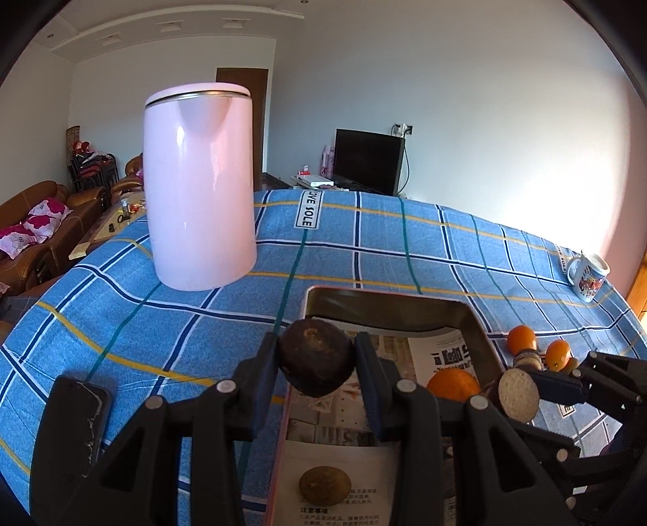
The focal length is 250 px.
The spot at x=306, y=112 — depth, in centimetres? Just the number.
257.7
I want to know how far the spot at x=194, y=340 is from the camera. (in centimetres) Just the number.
18.9
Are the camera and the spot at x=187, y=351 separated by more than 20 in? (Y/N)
N.
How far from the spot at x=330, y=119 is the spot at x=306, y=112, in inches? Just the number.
23.8
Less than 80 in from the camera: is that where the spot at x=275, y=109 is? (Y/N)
N.
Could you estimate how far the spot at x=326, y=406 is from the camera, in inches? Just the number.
6.1
